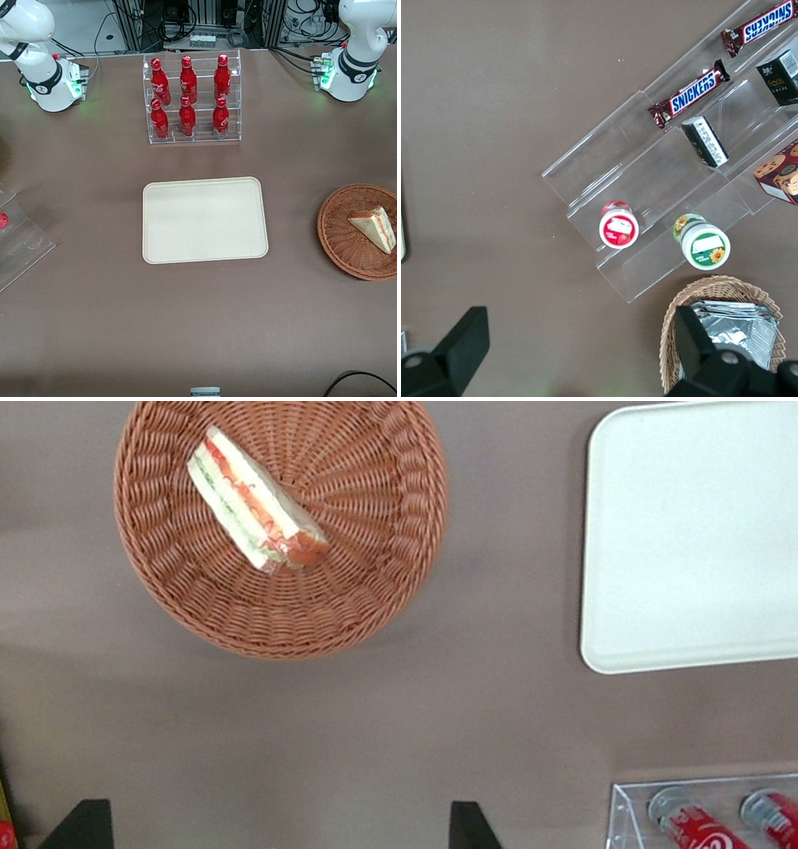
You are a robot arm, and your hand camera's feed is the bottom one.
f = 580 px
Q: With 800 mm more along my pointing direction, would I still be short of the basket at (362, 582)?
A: No.
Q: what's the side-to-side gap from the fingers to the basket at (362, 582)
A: Right by 48 mm.
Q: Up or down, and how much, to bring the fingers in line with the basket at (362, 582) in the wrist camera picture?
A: Up by 28 mm.
